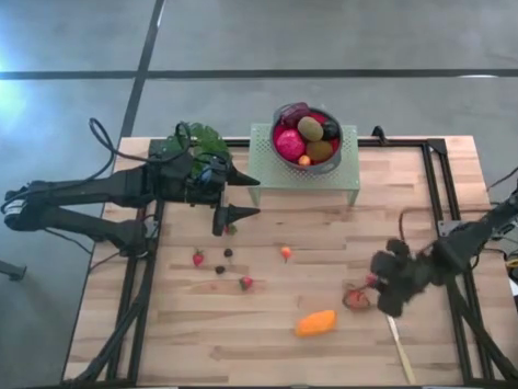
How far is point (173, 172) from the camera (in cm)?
62.7
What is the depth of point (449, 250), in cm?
69.7
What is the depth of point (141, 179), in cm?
68.6
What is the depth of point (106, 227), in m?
0.857
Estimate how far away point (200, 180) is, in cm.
71.0
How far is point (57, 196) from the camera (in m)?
0.663
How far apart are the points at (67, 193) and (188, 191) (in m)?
0.227
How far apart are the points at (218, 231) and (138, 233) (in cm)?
33.6
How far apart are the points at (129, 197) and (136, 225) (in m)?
0.278
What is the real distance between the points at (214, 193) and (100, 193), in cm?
21.5
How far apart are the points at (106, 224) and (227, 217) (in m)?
0.373
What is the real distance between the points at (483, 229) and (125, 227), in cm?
83.2
